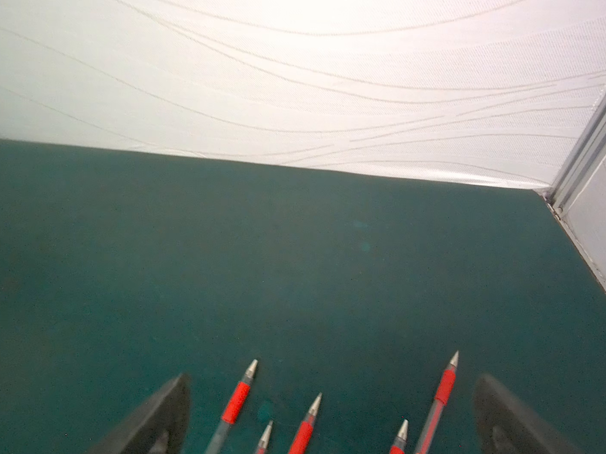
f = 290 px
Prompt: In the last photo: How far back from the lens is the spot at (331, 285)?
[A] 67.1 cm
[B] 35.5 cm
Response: B

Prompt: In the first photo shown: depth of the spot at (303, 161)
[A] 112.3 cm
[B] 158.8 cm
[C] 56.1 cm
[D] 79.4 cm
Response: C

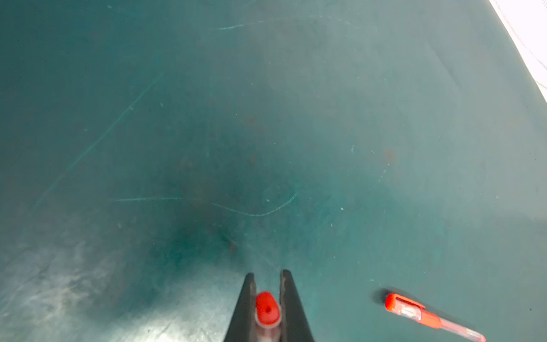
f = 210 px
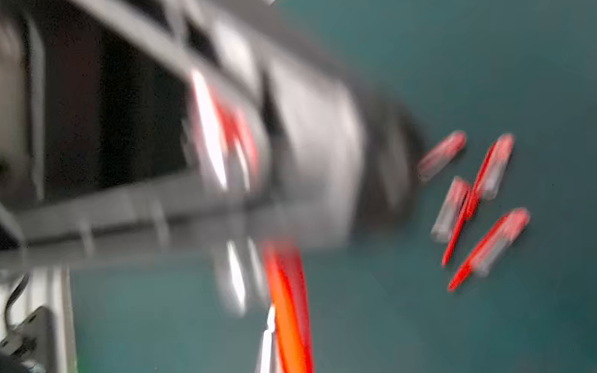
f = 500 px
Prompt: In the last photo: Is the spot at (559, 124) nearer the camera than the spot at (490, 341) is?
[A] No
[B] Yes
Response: A

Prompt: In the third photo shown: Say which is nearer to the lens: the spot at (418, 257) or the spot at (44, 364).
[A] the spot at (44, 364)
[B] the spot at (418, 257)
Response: B

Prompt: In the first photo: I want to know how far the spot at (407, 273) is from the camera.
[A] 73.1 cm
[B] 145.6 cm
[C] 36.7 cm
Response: C

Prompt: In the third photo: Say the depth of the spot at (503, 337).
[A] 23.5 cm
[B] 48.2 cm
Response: A

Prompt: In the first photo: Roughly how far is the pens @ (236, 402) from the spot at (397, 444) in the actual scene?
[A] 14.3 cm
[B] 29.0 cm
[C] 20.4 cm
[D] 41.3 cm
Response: A

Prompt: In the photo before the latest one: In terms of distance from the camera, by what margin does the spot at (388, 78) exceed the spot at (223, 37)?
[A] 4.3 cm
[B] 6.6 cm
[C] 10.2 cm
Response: B

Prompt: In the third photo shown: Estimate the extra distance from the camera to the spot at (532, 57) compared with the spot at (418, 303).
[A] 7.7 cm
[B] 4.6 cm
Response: A

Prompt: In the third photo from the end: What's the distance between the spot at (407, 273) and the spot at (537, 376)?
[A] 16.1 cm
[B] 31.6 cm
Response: A

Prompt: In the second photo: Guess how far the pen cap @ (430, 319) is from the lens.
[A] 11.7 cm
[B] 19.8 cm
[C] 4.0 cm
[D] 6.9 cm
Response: B

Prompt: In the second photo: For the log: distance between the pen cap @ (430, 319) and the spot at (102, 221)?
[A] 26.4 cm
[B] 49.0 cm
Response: A

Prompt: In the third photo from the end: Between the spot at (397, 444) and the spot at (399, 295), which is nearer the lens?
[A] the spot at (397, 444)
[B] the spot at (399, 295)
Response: A

